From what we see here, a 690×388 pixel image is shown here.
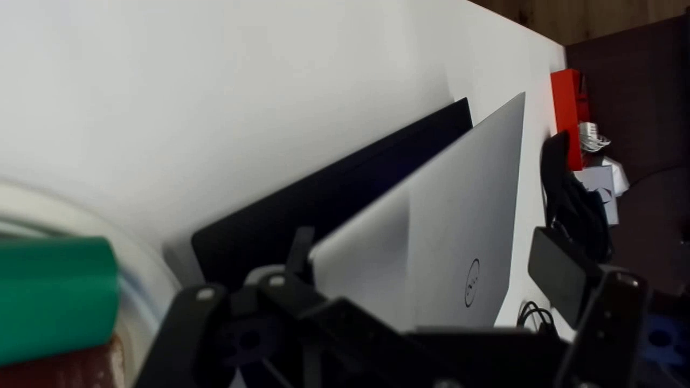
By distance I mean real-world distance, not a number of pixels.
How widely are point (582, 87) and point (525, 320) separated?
0.872m

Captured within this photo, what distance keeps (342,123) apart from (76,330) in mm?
193

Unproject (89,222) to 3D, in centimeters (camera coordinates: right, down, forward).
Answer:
(-9.0, 0.9, 13.8)

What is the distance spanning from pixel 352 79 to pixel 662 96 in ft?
4.046

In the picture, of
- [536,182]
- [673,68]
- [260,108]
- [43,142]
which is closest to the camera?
[43,142]

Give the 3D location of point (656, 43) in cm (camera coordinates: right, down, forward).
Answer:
(86.9, -42.9, 111.6)

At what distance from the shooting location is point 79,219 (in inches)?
5.36

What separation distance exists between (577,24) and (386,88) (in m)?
1.447

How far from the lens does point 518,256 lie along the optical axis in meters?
0.604

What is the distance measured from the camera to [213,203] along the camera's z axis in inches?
7.21

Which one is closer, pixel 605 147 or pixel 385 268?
pixel 385 268

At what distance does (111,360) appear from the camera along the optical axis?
124 millimetres

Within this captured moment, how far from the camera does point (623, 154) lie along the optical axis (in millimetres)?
1183

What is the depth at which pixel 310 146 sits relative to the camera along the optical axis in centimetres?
24.1

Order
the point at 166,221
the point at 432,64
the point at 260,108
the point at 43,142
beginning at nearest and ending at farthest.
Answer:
the point at 43,142 < the point at 166,221 < the point at 260,108 < the point at 432,64

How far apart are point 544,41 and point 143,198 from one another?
3.358ft

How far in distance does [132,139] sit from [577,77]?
1.214m

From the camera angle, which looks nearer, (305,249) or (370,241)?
(305,249)

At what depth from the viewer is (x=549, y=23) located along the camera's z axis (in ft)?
4.792

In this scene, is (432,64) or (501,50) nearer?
(432,64)

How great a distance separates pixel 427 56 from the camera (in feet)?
1.267

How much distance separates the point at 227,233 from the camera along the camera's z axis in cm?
18.5

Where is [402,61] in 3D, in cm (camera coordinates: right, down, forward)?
(4.8, -11.7, 34.4)
